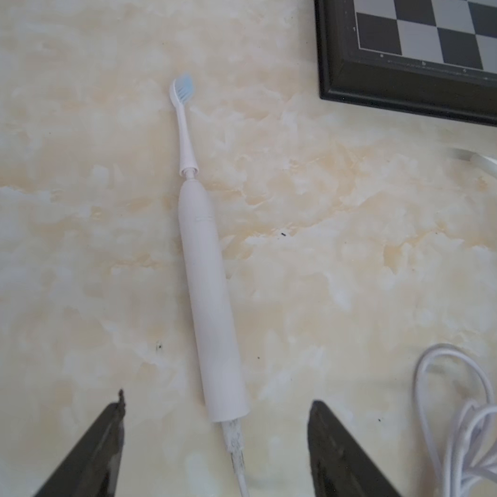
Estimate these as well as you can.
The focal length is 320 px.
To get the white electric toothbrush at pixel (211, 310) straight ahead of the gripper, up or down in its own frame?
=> down
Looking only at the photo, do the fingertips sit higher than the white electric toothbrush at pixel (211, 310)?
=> no
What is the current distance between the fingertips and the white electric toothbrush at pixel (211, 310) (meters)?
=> 0.094
